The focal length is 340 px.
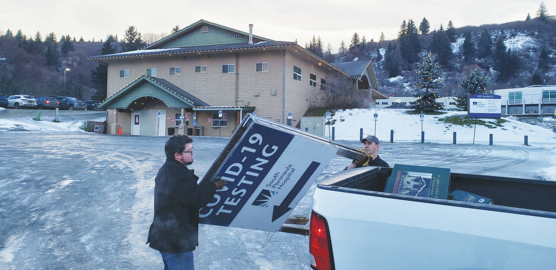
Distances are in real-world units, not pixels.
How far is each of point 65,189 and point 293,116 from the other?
893 inches

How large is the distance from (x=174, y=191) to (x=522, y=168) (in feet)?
41.8

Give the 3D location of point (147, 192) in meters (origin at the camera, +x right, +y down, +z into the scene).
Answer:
(-2.85, 1.25, 7.39)

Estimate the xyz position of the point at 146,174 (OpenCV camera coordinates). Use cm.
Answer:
(-359, 108, 923)

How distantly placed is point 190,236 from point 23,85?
80.3m

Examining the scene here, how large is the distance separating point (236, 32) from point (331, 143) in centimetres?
2907

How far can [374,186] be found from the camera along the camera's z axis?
11.7 feet

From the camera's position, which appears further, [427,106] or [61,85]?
[61,85]

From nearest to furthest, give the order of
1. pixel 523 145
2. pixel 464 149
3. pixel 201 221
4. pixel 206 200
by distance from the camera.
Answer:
pixel 206 200
pixel 201 221
pixel 464 149
pixel 523 145

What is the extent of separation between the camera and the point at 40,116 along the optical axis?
35812 mm

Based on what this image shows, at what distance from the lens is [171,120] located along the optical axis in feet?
98.4

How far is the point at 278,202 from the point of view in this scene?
128 inches

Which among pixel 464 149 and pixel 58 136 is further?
pixel 58 136

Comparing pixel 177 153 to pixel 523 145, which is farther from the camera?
pixel 523 145

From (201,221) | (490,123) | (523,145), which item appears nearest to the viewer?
(201,221)

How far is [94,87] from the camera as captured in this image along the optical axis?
3086 inches

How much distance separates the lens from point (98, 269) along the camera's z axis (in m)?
3.89

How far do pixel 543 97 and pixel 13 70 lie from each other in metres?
99.3

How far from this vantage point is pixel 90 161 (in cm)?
1095

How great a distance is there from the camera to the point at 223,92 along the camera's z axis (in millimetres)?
29266

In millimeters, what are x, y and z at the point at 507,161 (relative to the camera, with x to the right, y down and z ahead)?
(9078, 1043, 13422)

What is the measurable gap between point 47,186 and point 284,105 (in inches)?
821

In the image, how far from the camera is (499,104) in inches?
1062
